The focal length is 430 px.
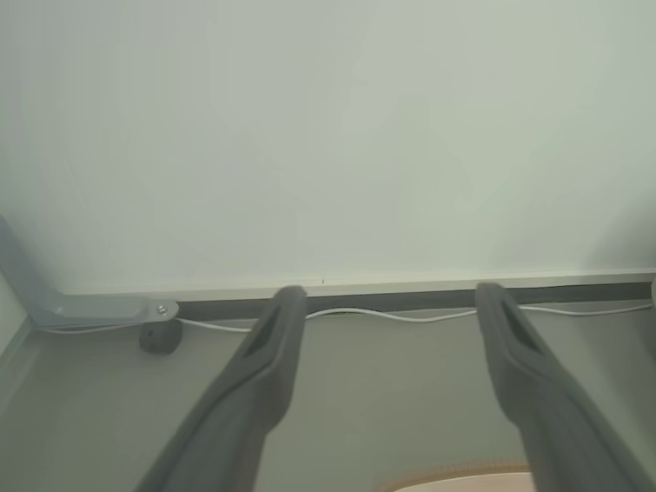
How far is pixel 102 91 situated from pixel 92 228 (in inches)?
8.28

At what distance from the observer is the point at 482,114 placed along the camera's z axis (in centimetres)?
54.9

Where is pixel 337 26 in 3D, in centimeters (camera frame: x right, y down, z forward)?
(1.3, -25.0, 49.5)

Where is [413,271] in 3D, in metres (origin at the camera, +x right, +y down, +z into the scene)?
(0.149, 0.043, 0.720)

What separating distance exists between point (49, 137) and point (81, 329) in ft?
1.107

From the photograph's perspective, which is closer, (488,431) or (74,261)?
(488,431)

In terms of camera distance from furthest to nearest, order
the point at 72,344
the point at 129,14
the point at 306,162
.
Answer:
1. the point at 72,344
2. the point at 306,162
3. the point at 129,14

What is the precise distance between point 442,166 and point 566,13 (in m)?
0.238

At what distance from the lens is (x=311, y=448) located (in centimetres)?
56.1

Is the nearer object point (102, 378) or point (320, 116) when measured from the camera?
point (320, 116)

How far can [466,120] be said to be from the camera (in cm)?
55.5

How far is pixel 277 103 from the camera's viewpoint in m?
0.552

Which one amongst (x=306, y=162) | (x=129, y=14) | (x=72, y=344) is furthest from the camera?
(x=72, y=344)

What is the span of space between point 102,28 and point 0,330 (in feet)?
1.409

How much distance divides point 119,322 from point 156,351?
0.229 feet

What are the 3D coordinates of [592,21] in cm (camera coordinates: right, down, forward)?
(31.8, -27.5, 47.2)

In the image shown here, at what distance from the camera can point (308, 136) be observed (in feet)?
1.890

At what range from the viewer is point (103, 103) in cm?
55.6

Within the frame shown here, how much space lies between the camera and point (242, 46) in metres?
0.513

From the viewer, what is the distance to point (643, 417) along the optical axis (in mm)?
548

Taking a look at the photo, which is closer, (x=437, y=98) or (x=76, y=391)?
(x=437, y=98)

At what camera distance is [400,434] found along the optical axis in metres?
0.566

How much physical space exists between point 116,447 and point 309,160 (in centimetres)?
45.8
